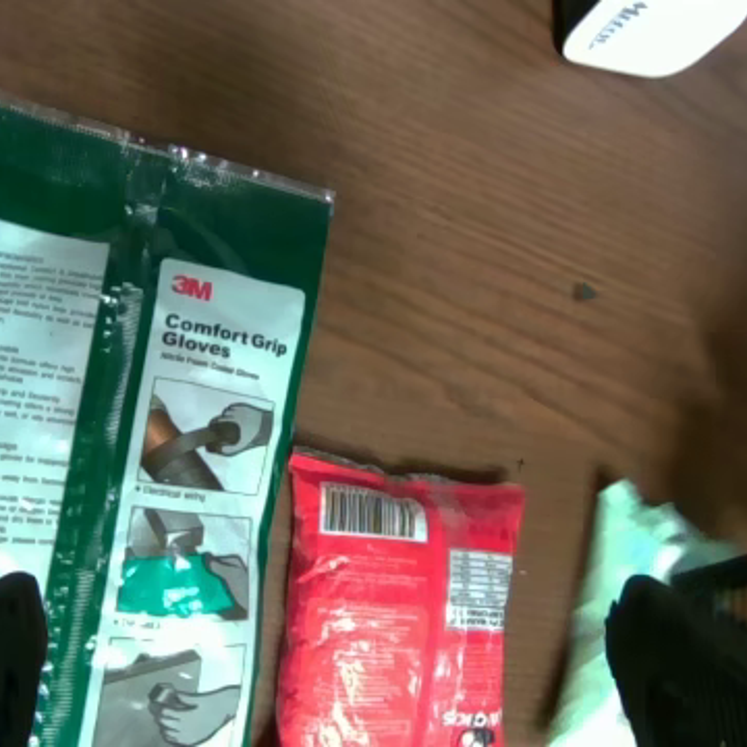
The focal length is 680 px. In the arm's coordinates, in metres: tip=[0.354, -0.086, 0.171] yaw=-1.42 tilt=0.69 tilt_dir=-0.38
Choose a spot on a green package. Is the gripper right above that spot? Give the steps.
Green package: pixel (131, 272)
Spot straight below the gripper: (144, 520)
Offset right in the picture ≈ -0.008 m
Offset up in the picture ≈ 0.091 m
Picture right, in the arm's axes = (cos(yaw), sin(yaw)) = (cos(-1.42), sin(-1.42)) = (0.150, -0.989)
Picture up, in the arm's axes = (-sin(yaw), cos(yaw)) = (0.989, 0.150)
Move = offset right · picture right + offset up · picture up = -0.008 · (0.150, -0.989) + 0.091 · (0.989, 0.150) = (0.089, 0.022) m
New position = tip + move = (0.354, -0.086) + (0.089, 0.022) = (0.443, -0.064) m
Length of the move = √(0.089² + 0.022²) = 0.092 m
Lined up (within 0.02 m)? 0.092 ≥ 0.02, so no
